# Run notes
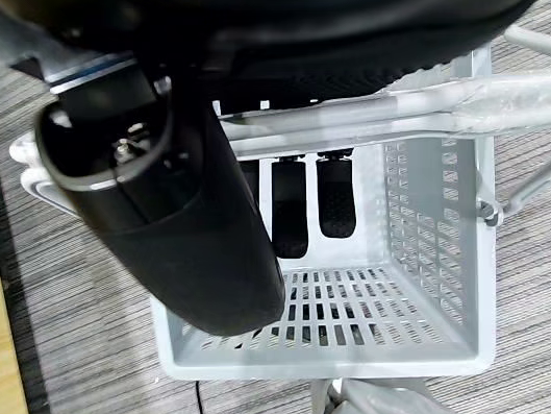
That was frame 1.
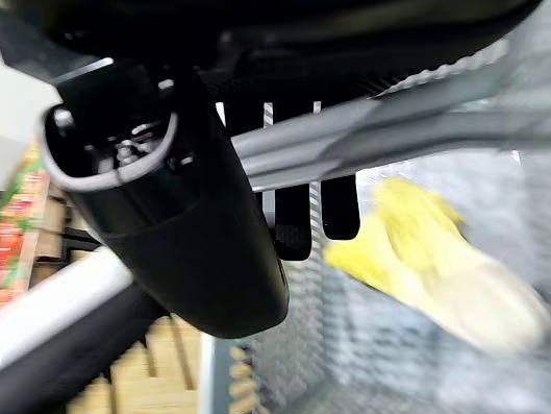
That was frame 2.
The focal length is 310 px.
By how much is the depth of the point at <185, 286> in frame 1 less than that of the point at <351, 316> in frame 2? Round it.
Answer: 0.25 m.
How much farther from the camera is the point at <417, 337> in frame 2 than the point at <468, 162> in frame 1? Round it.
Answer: 0.04 m.
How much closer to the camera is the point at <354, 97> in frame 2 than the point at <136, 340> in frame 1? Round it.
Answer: 0.56 m.
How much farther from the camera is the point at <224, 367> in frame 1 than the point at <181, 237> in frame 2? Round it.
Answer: 0.22 m.
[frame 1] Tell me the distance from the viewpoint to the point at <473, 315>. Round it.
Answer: 0.26 m.
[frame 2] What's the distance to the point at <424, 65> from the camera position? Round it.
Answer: 0.06 m.
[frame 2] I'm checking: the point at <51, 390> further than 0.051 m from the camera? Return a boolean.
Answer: True
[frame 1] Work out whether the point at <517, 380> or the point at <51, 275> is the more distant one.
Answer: The point at <51, 275>.
